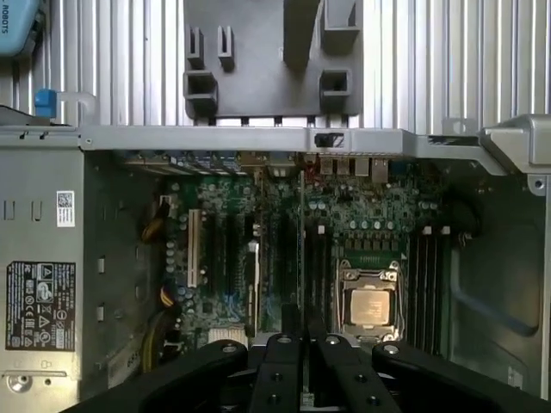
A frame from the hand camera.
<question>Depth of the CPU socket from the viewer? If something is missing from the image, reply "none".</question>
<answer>Approximately 0.376m.</answer>
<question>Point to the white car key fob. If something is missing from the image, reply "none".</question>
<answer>none</answer>
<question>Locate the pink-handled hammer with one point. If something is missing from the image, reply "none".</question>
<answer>none</answer>
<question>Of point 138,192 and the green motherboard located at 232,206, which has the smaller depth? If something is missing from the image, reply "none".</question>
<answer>It looks like point 138,192 is nearer.</answer>
